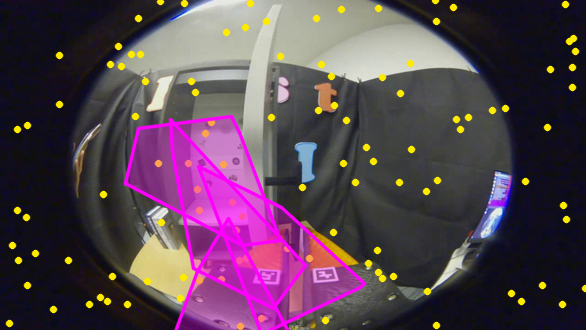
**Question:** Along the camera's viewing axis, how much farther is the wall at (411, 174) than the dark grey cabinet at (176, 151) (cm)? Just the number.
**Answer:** 31.1

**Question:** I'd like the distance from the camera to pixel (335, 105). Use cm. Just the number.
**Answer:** 116.1

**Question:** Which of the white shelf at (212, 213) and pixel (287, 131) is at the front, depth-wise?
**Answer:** white shelf at (212, 213)

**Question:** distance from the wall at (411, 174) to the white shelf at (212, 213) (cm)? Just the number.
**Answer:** 111.4

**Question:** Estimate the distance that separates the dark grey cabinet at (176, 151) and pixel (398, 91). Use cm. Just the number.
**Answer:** 139.0

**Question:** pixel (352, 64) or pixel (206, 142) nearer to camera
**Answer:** pixel (206, 142)

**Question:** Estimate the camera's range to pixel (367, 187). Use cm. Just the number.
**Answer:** 113.8

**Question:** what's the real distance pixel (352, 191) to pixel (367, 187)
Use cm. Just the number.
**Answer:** 19.5

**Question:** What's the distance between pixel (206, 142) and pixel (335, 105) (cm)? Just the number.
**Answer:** 106.3

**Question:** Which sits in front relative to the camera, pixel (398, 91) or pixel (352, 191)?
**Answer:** pixel (398, 91)

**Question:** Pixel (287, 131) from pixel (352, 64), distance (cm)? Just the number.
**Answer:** 129.6

